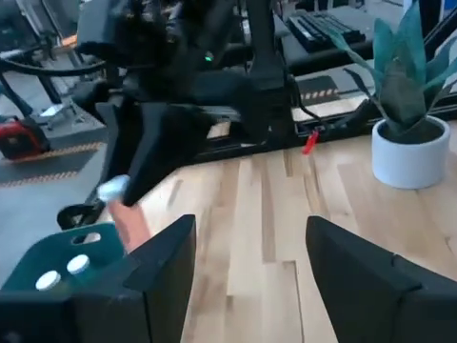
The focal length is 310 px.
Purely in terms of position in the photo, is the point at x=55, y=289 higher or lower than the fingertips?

lower

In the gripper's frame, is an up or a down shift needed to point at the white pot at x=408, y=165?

down

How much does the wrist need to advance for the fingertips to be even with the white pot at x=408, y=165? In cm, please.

30.4 cm

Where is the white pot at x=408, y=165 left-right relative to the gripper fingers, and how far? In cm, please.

24.2 cm right

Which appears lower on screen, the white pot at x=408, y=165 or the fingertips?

the fingertips

